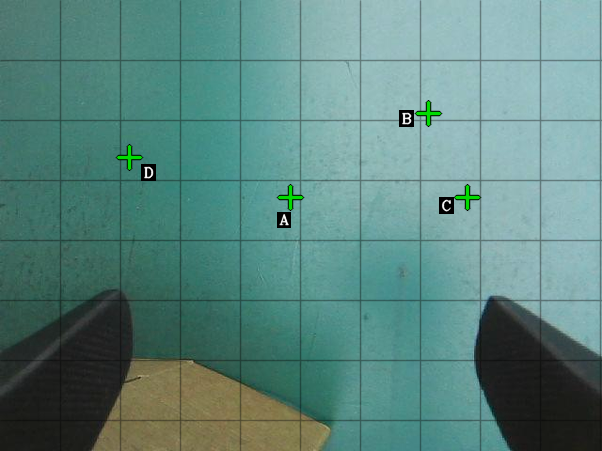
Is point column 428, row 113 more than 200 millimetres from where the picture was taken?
Yes
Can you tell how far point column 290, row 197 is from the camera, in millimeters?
319
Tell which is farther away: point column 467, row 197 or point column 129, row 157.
point column 129, row 157
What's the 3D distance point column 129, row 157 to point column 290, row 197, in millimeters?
127
